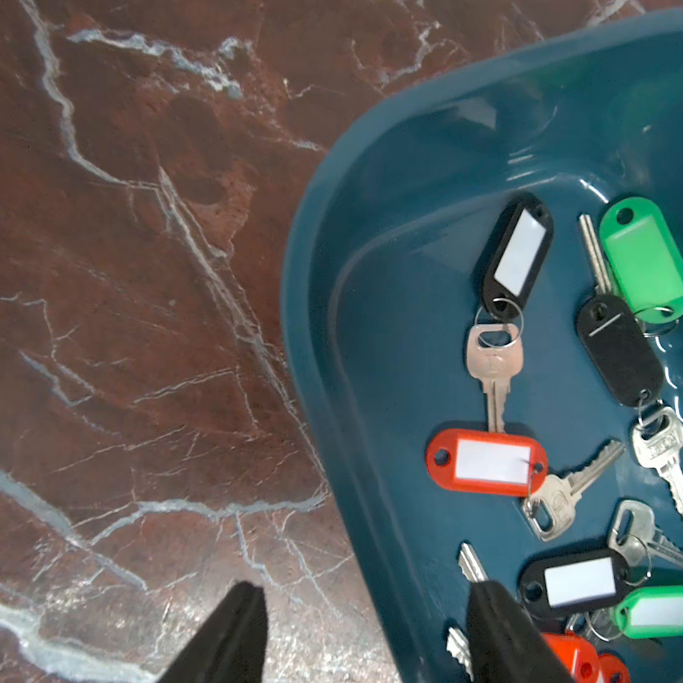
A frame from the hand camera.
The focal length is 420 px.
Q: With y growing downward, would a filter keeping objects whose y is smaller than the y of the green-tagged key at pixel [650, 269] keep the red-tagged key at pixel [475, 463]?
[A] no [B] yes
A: A
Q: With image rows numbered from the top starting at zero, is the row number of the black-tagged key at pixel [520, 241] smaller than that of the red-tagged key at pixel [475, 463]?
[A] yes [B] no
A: A
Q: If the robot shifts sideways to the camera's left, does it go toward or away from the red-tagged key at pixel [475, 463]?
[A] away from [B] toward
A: A
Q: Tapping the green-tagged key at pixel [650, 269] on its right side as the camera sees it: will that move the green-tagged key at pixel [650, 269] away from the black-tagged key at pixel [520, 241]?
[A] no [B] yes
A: A
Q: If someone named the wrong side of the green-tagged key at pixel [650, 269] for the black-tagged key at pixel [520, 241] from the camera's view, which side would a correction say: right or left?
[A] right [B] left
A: B
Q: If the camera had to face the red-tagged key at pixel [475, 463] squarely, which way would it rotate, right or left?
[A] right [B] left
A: A
